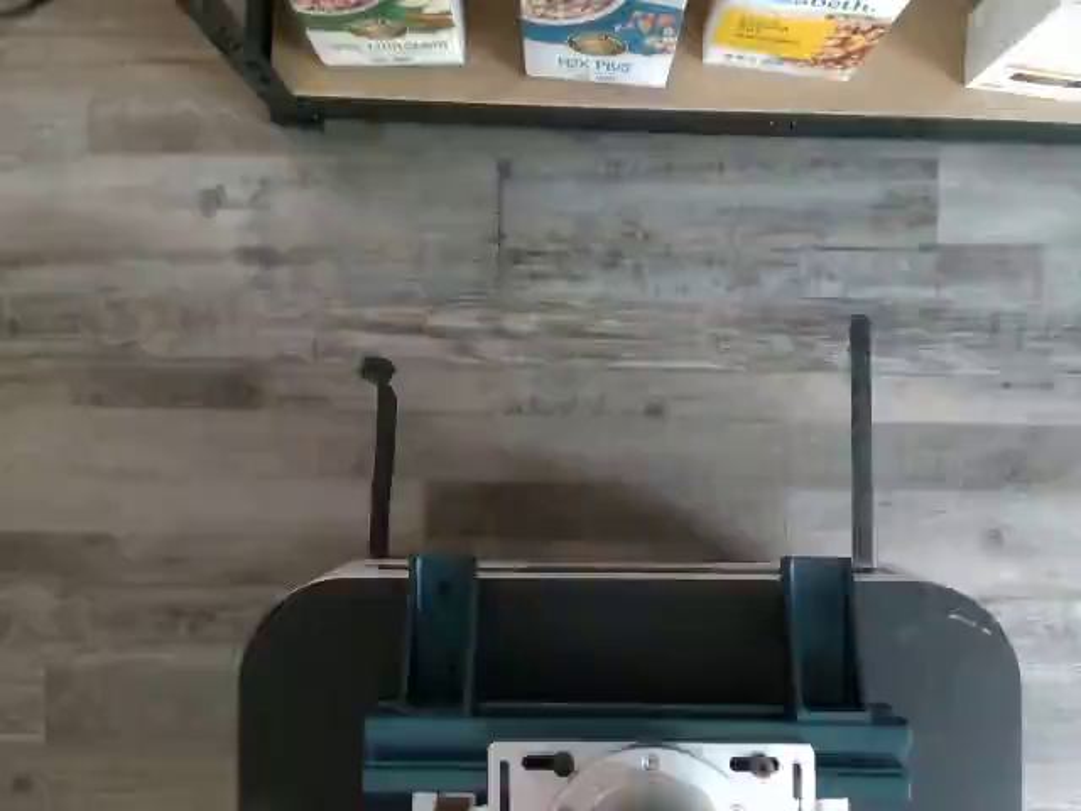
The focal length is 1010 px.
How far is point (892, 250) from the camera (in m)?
0.985
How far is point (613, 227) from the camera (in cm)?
99.1
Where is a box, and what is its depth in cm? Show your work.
Position in the image: (602, 43)
Endpoints: (522, 43), (676, 43)
Apparent size = 676 - 522 = 154 px
Real size ~ 12.6 cm
Depth = focal length * real size / apparent size = 1010 * 12.6 / 154 = 82.6 cm
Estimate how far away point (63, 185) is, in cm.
100.8
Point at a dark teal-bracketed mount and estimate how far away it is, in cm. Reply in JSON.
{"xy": [632, 651], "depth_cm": 66.4}
